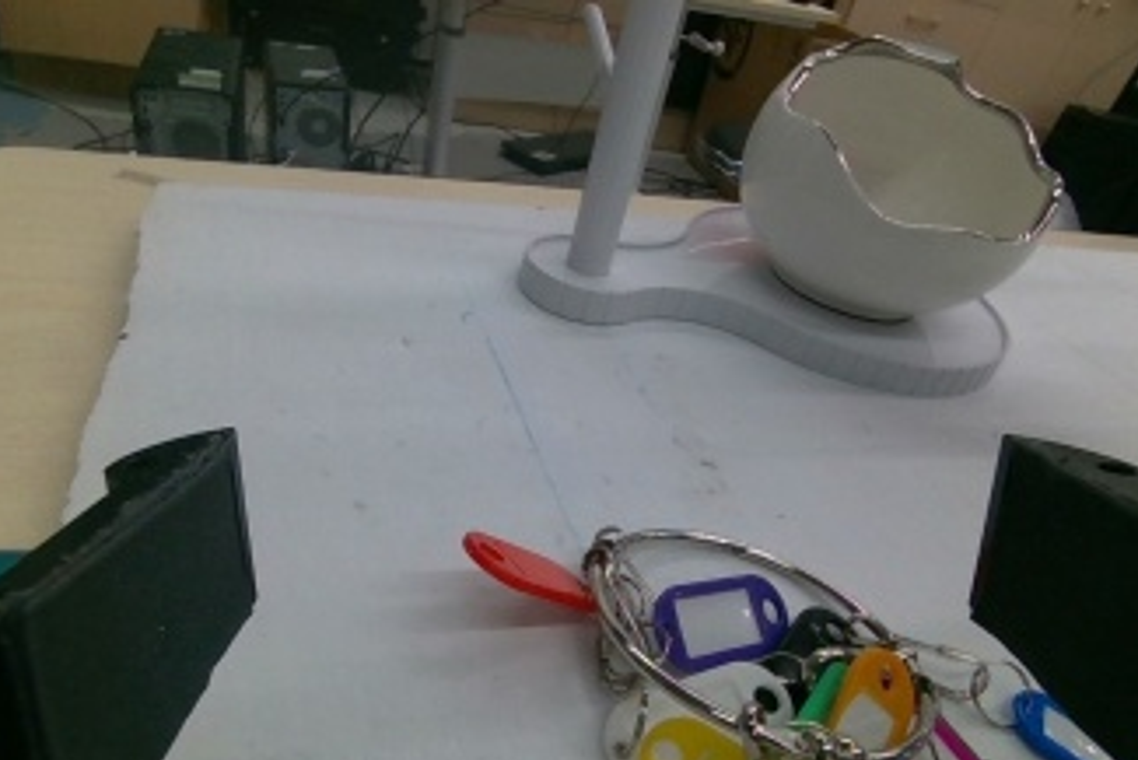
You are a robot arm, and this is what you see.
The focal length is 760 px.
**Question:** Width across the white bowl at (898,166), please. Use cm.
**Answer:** 12.5 centimeters

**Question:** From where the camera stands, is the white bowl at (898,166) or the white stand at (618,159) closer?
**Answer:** The white stand

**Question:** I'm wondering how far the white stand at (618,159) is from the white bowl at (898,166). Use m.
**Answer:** 0.175 meters

